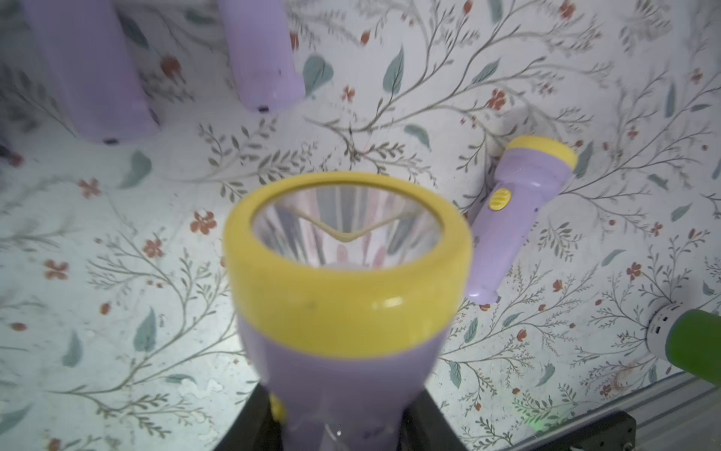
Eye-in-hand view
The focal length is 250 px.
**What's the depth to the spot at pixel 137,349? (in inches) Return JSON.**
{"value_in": 6.8}

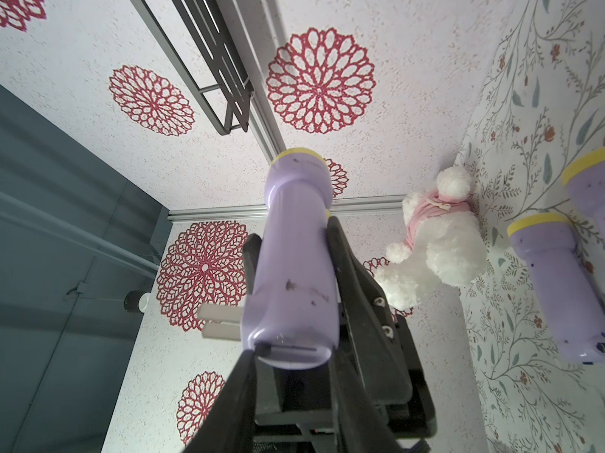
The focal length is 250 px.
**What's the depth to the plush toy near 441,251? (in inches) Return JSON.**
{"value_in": 14.3}

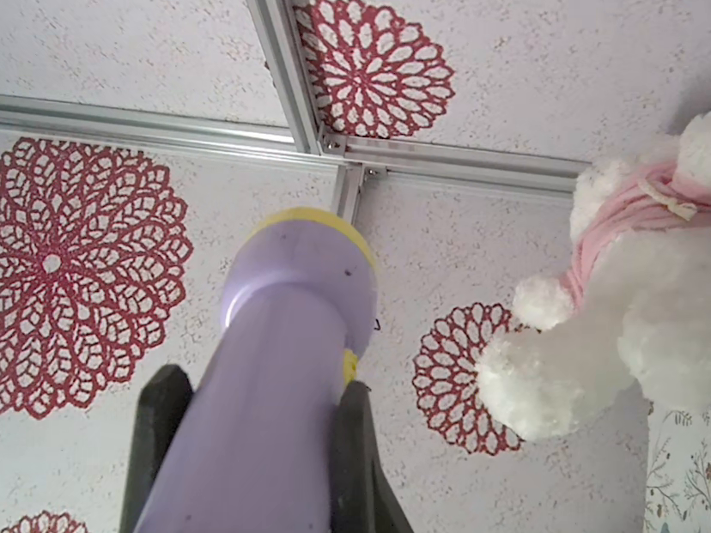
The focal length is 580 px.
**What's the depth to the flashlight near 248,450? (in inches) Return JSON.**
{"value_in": 4.2}

